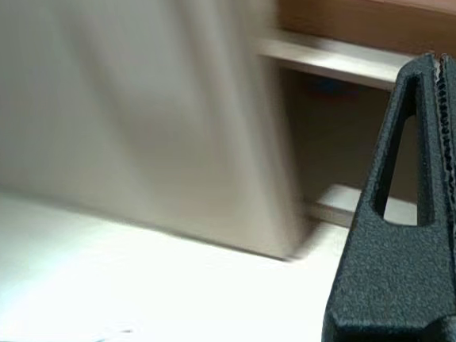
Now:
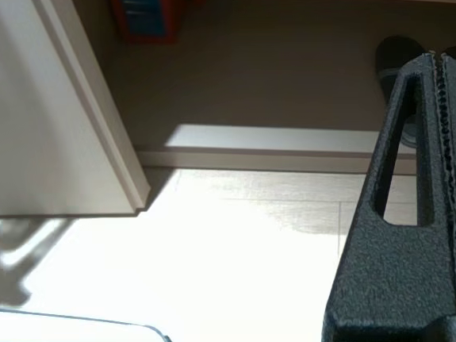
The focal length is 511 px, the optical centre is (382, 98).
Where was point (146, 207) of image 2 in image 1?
[293, 252]
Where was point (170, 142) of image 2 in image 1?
[330, 202]
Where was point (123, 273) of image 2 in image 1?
[267, 314]
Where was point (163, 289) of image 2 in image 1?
[297, 339]
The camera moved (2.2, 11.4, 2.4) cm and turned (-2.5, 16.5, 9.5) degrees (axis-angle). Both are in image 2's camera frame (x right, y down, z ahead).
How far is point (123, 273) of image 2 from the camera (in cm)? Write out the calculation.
Match in image 1: (267, 314)
Lens distortion: small
Corrected for the turn = (267, 314) rotated by (2.5, -16.5, -9.5) degrees = (142, 339)
Parallax in y = 339 - 273 = 66 px
Pixels from centre = 339 - 98 = 241 px
Depth = (focal length × move down - pixels from centre × move ahead) / parallax = (511 × 11.4 - 241 × 2.4) / 66 = (5825.4 - 578.4) / 66 = 5247 / 66 = 79.5 cm
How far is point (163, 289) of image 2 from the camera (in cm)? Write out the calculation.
Match in image 1: (297, 339)
Lens distortion: small
Corrected for the turn = (297, 339) rotated by (2.5, -16.5, -9.5) degrees = (182, 355)
Parallax in y = 355 - 289 = 66 px
Pixels from centre = 355 - 98 = 257 px
Depth = (focal length × move down - pixels from centre × move ahead) / parallax = (511 × 11.4 - 257 × 2.4) / 66 = (5825.4 - 616.8) / 66 = 5208.6 / 66 = 78.9 cm
